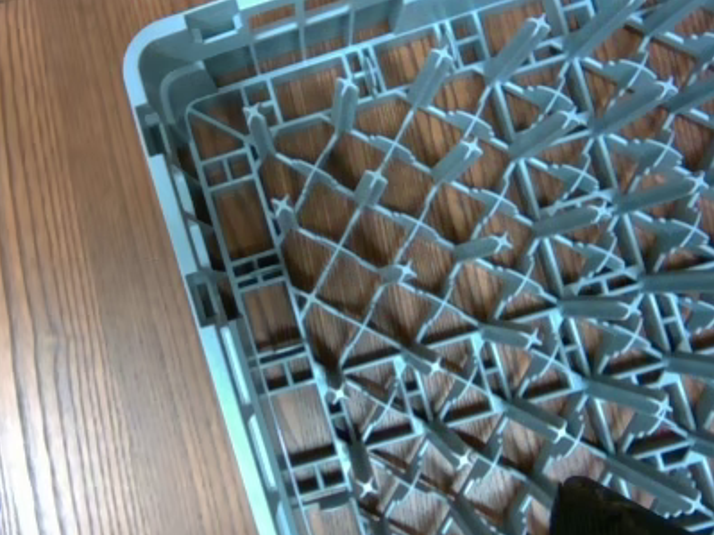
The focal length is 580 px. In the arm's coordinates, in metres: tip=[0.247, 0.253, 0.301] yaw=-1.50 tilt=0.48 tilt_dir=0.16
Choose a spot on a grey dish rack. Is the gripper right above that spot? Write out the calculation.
Grey dish rack: at (498, 176)
Going straight down, the gripper lands at: (294, 357)
Gap right in the image: about 0.133 m
Gap up in the image: about 0.121 m
Image right, in the arm's axes = (cos(yaw), sin(yaw)) = (cos(-1.50), sin(-1.50)) = (0.071, -0.997)
Image up, in the arm's axes = (-sin(yaw), cos(yaw)) = (0.997, 0.071)
Move = gap right * image right + gap up * image up = 0.133 * (0.071, -0.997) + 0.121 * (0.997, 0.071) = (0.130, -0.124) m
Target = tip + move = (0.247, 0.253) + (0.130, -0.124) = (0.377, 0.129) m
Distance to move = sqrt(0.130^2 + (-0.124)^2) = 0.180 m
Lined up (within 0.02 m)? 0.180 >= 0.02, so no
